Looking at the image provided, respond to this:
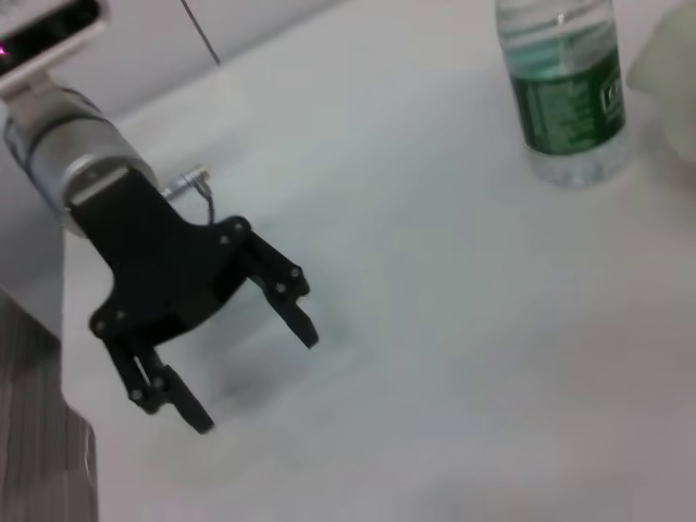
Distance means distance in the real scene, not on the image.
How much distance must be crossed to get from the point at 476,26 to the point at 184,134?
0.300 meters

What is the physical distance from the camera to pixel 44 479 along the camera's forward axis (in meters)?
1.497

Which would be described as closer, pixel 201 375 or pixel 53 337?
pixel 201 375

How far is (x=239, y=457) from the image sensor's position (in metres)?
0.354

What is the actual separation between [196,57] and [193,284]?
0.530 m

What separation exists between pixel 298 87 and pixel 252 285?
27.0cm

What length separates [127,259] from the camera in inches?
12.32

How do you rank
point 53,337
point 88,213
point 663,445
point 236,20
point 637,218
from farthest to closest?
point 53,337 > point 236,20 > point 637,218 > point 88,213 > point 663,445

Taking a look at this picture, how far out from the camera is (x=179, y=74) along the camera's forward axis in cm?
76.1

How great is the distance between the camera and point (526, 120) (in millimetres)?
384

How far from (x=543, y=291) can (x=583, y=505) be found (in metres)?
0.119

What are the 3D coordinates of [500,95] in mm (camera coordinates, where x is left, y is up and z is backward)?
(-111, 128, -507)

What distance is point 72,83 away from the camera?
730mm

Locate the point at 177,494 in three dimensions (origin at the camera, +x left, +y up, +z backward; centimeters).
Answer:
(9.4, -12.3, -35.2)

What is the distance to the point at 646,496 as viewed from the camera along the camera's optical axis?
0.267 m

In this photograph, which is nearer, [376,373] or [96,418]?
[376,373]

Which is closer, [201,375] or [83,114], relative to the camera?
[83,114]

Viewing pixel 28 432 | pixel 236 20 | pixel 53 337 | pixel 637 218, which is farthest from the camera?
pixel 53 337

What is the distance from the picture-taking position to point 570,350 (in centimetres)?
32.6

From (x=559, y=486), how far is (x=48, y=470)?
1.508 m

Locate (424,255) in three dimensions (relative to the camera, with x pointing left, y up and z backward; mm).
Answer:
(-43, 5, -412)

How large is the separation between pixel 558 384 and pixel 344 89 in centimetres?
37.9

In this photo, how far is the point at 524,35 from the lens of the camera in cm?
34.4
